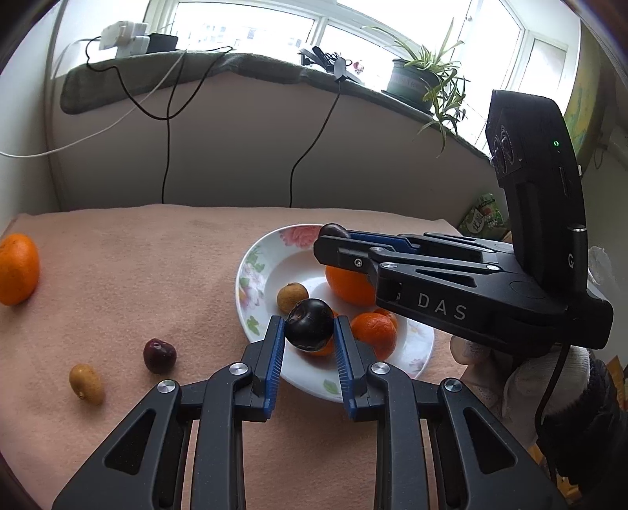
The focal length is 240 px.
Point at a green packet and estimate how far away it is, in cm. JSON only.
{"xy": [484, 216], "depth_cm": 66.5}
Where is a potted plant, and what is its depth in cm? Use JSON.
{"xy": [424, 74], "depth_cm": 35.6}
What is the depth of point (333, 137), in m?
0.40
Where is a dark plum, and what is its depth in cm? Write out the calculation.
Pixel: (309, 324)
Edges: (294, 345), (327, 304)
Size in pixels = sqrt((327 - 294)^2 + (345 - 304)^2) = 53 px
Physical size ≈ 2.7 cm
Distance from the camera = focal length * physical size / size in pixels = 240 * 2.7 / 53 = 12.2 cm
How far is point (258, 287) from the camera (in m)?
0.19
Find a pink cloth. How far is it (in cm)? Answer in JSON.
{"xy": [137, 267], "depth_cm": 18.3}
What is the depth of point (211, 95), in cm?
27.9
